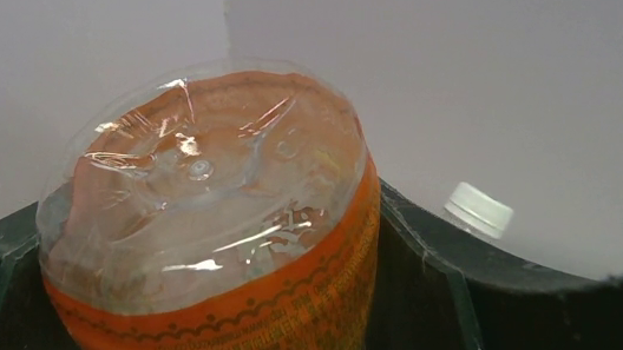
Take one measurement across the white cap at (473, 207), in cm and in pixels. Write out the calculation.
Actual span ≈ 7.1 cm
Edge pixels: (452, 195), (506, 226)
Apparent span = √((506 − 452)² + (226 − 195)²) = 62 px
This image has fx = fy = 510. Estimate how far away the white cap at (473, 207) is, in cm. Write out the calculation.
Distance from the camera = focal length × actual span / apparent span = 510 × 7.1 / 62 = 58.4 cm
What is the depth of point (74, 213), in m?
0.099
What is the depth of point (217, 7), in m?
0.579
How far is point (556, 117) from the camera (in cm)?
48.1
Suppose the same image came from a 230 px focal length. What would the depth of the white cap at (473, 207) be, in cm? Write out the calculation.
Distance from the camera = focal length × actual span / apparent span = 230 × 7.1 / 62 = 26.3 cm
